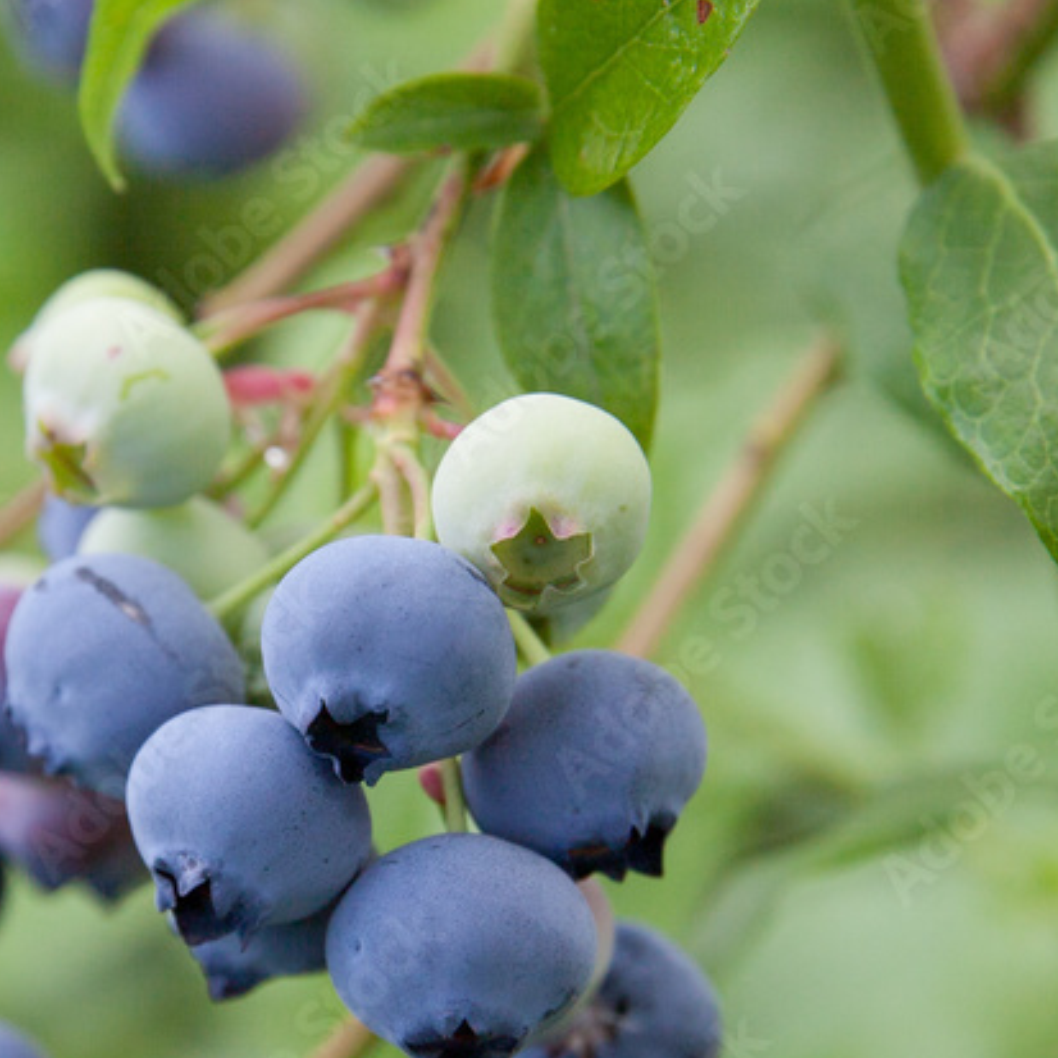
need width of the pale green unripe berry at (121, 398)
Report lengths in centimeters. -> 1.1 cm
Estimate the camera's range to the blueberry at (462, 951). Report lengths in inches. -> 6.3 in
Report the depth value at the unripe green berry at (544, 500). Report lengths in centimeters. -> 16.1 cm
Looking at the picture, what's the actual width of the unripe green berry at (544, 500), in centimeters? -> 1.1 cm
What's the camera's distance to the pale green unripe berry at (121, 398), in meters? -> 0.176 m
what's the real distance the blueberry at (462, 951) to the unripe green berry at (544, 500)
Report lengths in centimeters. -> 2.2 cm
